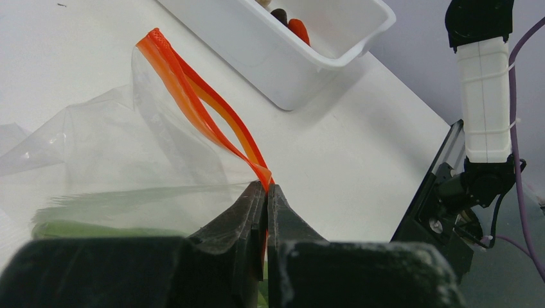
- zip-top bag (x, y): <96, 154>
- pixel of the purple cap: No purple cap visible
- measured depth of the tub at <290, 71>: 0.42 meters
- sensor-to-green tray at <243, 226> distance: Green tray not found
